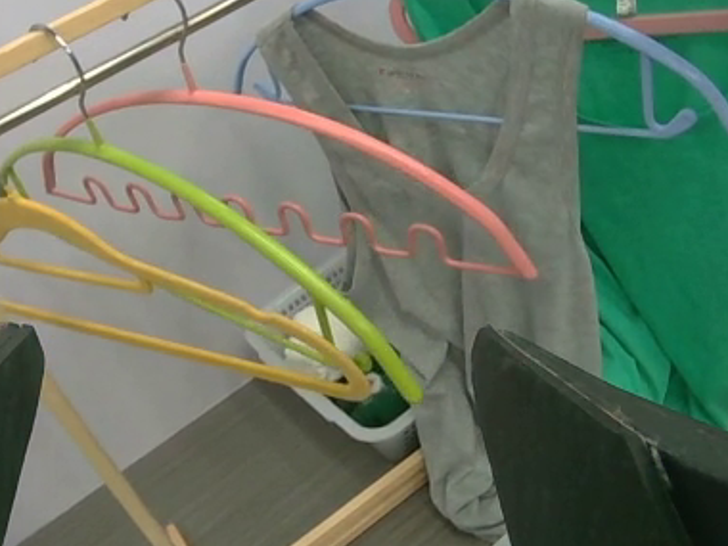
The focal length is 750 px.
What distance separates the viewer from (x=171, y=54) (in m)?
0.725

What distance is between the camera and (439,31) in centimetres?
72.2

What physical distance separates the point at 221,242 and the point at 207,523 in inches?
12.51

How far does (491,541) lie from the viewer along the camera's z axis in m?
0.750

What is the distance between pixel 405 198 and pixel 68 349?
1.380ft

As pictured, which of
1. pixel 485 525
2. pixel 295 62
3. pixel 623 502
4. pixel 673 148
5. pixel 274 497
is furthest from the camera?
pixel 274 497

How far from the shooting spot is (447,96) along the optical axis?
22.59 inches

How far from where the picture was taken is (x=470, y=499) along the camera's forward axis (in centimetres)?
74.2

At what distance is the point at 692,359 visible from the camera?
2.518ft

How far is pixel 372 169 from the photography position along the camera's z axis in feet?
2.092

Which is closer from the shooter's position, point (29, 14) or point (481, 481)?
point (29, 14)

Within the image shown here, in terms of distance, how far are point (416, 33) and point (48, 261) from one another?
437mm

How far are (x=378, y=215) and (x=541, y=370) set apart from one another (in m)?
0.558

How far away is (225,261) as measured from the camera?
0.880 meters

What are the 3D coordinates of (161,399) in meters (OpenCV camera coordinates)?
(-0.250, 0.156, 0.910)

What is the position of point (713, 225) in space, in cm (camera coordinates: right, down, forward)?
(30.1, -4.2, 69.0)

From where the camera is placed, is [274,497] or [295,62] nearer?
[295,62]

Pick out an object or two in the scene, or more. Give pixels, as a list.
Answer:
- garments [500, 205]
